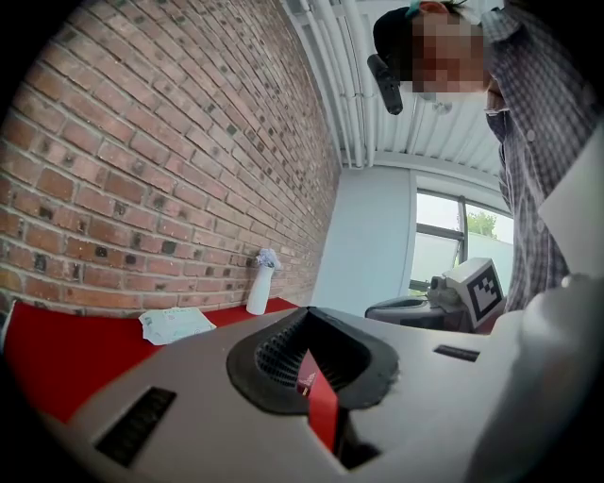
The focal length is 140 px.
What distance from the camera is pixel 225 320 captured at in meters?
0.463

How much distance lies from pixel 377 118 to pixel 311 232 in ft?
5.507

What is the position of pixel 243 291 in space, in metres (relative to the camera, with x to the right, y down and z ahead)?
(-0.308, 0.262, 0.656)

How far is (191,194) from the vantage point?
0.368 m

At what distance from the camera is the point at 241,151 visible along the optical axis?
1.630ft

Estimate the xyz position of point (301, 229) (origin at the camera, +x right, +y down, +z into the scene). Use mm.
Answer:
(-25, -75, 1149)

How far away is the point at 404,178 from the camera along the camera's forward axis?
174.4 cm

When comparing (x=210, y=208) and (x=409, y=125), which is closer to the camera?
(x=210, y=208)

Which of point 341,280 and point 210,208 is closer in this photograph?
point 210,208

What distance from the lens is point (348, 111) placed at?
1084mm

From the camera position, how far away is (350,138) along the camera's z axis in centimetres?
148.1

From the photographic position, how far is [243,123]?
0.462 m

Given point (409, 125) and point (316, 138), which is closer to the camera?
point (316, 138)

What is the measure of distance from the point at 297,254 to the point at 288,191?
0.521 meters

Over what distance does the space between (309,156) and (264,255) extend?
0.855 meters

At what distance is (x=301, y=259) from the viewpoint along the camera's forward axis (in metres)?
1.263

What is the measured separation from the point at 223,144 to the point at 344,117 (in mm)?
1414

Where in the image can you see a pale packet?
[174, 324]
